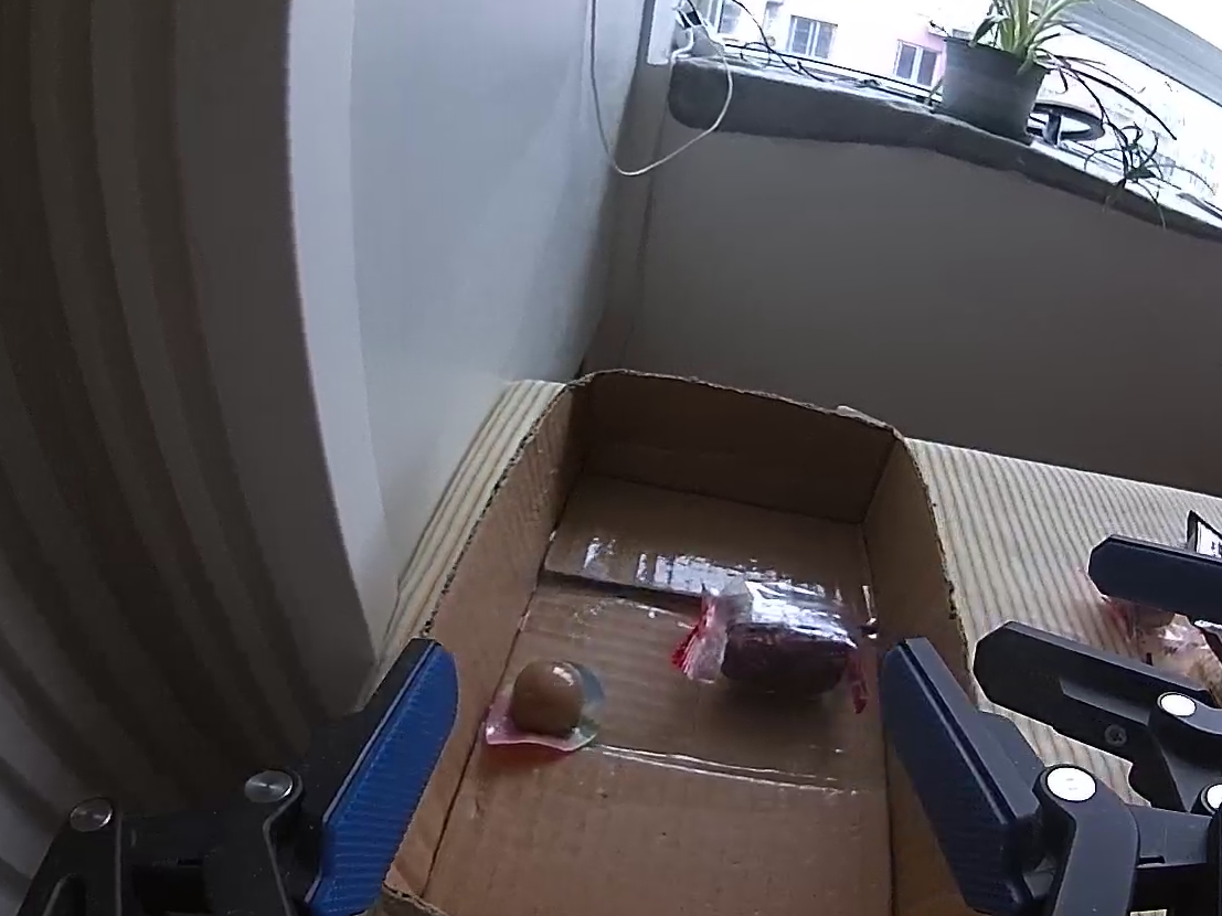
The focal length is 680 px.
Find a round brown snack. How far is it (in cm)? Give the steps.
Location: (550, 687)
Edges: (512, 691), (583, 703)
Size in pixels = √((583 − 512)² + (703 − 691)²) = 72 px
Real size ≈ 2.6 cm
Depth = focal length × real size ÷ size in pixels = 680 × 2.6 ÷ 72 = 24.6 cm
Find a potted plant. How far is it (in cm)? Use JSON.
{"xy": [998, 68], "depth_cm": 67.3}
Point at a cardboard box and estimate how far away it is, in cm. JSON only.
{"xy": [746, 841], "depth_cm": 20.4}
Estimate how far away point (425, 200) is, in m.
0.247
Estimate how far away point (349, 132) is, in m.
0.172
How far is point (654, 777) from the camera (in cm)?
22.2
